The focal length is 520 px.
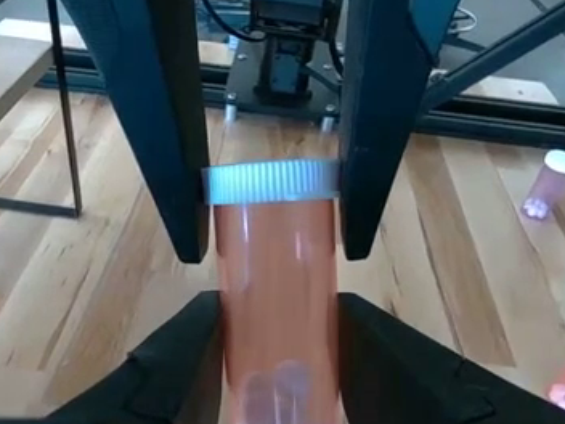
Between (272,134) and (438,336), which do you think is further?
(272,134)

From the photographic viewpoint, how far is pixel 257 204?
92 millimetres

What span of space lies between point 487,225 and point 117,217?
12.89 inches

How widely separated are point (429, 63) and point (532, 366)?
0.344 m

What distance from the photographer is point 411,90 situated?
3.48 inches

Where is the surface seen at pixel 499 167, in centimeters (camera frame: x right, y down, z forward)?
(22.7, -4.6, 56.7)

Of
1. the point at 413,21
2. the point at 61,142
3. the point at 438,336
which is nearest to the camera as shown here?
the point at 413,21

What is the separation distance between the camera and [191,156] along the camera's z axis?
92mm

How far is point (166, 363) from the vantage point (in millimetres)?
70

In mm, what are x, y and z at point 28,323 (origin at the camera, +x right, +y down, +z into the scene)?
(-173, 76, 336)

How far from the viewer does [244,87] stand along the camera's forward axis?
1.913ft

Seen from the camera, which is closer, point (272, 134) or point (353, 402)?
point (353, 402)

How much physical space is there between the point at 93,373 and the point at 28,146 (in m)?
0.273

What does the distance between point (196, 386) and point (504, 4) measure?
3990 millimetres

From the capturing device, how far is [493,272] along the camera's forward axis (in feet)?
1.435

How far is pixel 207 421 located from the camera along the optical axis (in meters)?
0.080

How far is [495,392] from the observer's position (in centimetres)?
6.7

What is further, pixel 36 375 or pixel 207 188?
pixel 36 375

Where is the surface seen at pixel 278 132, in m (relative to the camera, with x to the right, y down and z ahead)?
(-0.006, -0.085, 0.563)

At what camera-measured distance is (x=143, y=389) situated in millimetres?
63

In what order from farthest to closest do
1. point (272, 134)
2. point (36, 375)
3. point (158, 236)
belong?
point (272, 134) > point (158, 236) > point (36, 375)

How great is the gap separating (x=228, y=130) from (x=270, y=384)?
1.567 feet

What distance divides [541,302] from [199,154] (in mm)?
396
